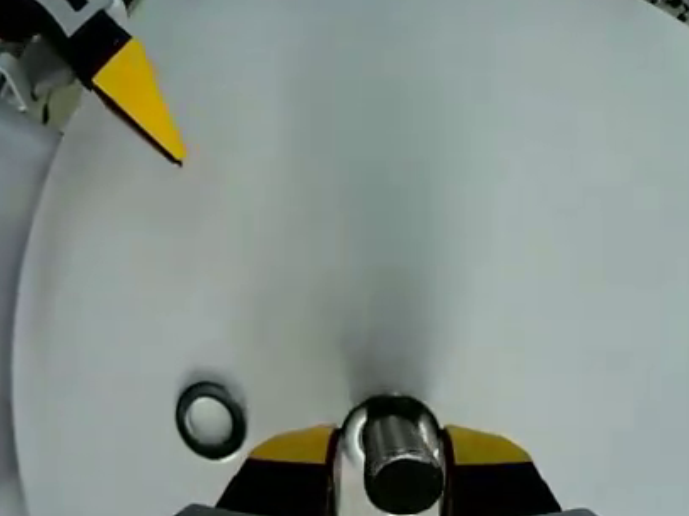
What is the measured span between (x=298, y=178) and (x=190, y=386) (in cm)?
11.0

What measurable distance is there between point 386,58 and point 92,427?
0.267m

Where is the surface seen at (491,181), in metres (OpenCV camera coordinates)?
(0.072, -0.038, 0.163)

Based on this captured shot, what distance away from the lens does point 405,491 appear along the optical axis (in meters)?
0.072

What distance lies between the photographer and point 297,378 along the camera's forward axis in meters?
0.145

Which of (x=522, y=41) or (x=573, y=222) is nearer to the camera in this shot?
(x=573, y=222)

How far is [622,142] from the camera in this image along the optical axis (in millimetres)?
167

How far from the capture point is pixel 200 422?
0.141 metres

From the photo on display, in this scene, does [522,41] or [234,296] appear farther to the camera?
[522,41]

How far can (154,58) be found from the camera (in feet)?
0.678

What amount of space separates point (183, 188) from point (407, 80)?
0.135m

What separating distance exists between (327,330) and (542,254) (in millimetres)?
106

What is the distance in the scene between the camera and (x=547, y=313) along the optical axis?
14.4 centimetres

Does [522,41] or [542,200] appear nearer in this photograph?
[542,200]

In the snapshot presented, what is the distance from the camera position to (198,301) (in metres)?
0.156

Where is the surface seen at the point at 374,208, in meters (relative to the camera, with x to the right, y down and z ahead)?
(0.014, -0.023, 0.163)

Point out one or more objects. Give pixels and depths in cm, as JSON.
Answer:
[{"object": "large steel upright bolt", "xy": [402, 469], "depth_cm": 7.4}]

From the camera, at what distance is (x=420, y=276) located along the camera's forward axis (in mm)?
153
